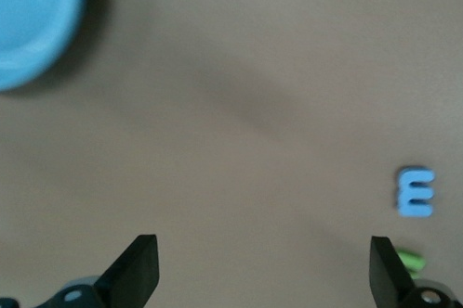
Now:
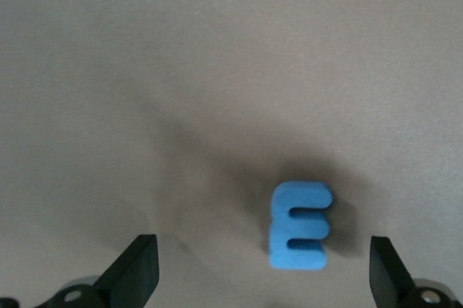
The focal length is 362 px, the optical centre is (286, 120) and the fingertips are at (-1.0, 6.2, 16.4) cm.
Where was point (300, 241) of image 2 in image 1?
[416, 200]
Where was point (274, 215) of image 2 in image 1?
[400, 186]
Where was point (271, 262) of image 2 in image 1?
[399, 213]
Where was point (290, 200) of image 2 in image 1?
[410, 178]
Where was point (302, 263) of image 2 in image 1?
[418, 213]
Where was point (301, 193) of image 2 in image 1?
[416, 174]
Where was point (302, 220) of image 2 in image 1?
[417, 189]
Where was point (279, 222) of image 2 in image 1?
[403, 190]
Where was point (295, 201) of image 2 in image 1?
[412, 178]
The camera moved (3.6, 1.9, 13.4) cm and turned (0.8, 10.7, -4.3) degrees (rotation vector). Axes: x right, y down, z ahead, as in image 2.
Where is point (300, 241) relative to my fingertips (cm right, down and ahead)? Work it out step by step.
In image 1: (416, 200)
Lens distortion: small
Corrected for the turn = (416, 200) rotated by (-0.8, -10.7, 4.3) degrees = (338, 208)
Shift in x = 338 - 300 = 38 px
Pixels from centre = 338 - 286 = 52 px
Depth = (focal length · move right - pixels from centre · move ahead) / shift = (362 · 3.6 - 52 · 13.4) / 38 = (1303.2 - 696.8) / 38 = 606.4 / 38 = 16.0 cm
Right of the camera = (x - centre x) · depth / focal length = (300 - 286) · 16.0 / 362 = 0.6 cm
Down from the camera = (y - centre y) · depth / focal length = (241 - 120) · 16.0 / 362 = 5.3 cm
Offset = (right, down, depth) - fingertips = (0.6, 5.3, 16.0) - (-1.0, 6.2, 16.4) = (1.6, -0.9, -0.4) cm
If I closed now, would that point be between the fingertips? yes
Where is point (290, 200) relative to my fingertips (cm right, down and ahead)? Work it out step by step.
In image 1: (410, 178)
Lens distortion: small
Corrected for the turn = (410, 178) rotated by (-0.8, -10.7, 4.3) degrees = (334, 187)
Shift in x = 334 - 290 = 44 px
Pixels from centre = 334 - 286 = 48 px
Depth = (focal length · move right - pixels from centre · move ahead) / shift = (362 · 3.6 - 48 · 13.4) / 44 = (1303.2 - 643.2) / 44 = 660 / 44 = 15.0 cm
Right of the camera = (x - centre x) · depth / focal length = (290 - 286) · 15.0 / 362 = 0.2 cm
Down from the camera = (y - centre y) · depth / focal length = (200 - 120) · 15.0 / 362 = 3.3 cm
Offset = (right, down, depth) - fingertips = (0.2, 3.3, 15.0) - (-1.0, 6.2, 16.4) = (1.2, -2.9, -1.4) cm
If I closed now, would that point be between the fingertips? no
